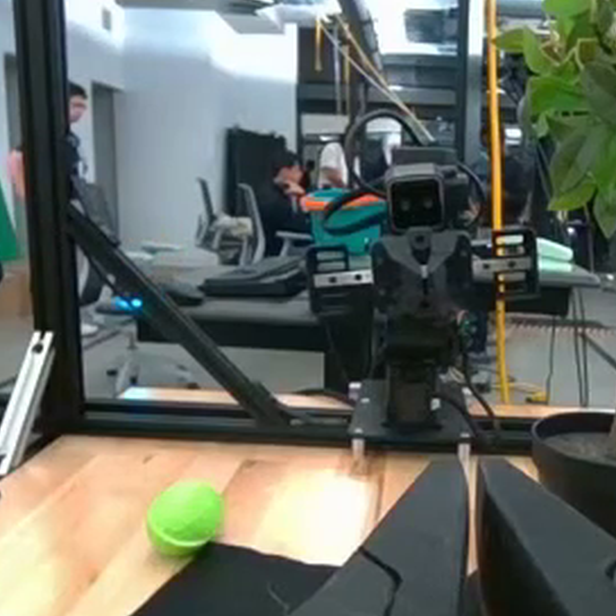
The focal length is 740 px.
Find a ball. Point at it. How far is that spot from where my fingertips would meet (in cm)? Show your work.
Where the fingertips would meet: pixel (478, 487), depth ≈ 10.9 cm
Ball: pixel (184, 512), depth ≈ 51.4 cm
Forward = object depth − fingertip depth = 51.4 − 10.9 = 40.5 cm
Right of the fingertips ≈ -16.7 cm
Down from the fingertips ≈ 8.7 cm
Straight-line distance = √(forward² + right² + down²) = √(40.5² + (-16.7)² + 8.7²) = 44.7 cm
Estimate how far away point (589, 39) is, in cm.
42.8
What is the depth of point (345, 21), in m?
4.326
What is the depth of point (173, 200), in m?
4.860
